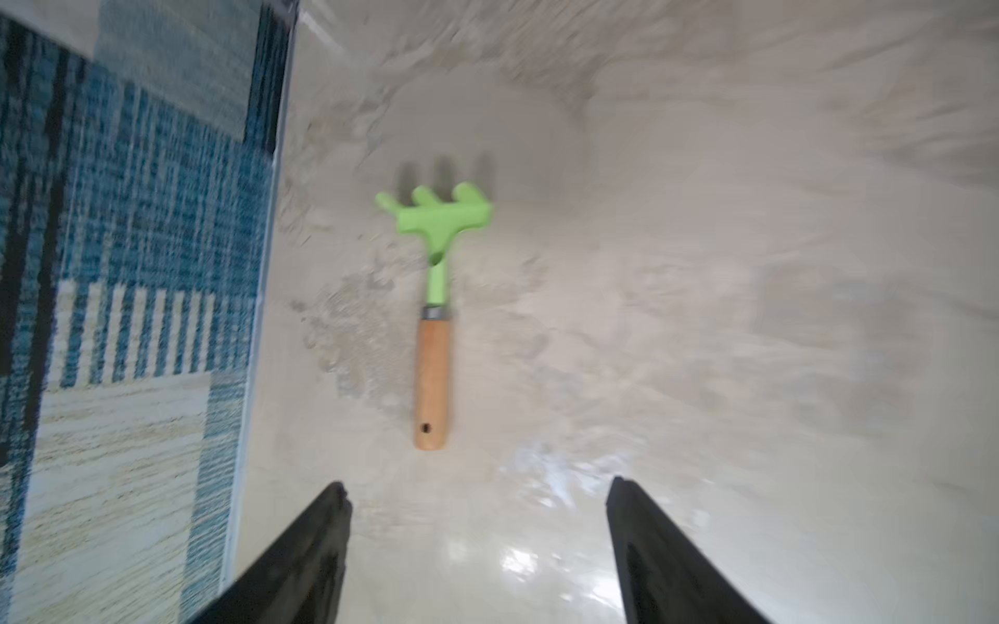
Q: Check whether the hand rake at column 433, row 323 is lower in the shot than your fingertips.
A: no
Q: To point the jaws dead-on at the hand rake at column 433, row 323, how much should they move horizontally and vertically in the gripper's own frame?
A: 0.037 metres left, 0.034 metres down
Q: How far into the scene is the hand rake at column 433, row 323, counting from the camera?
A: ~0.244 metres
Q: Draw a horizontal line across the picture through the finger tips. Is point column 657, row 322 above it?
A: yes
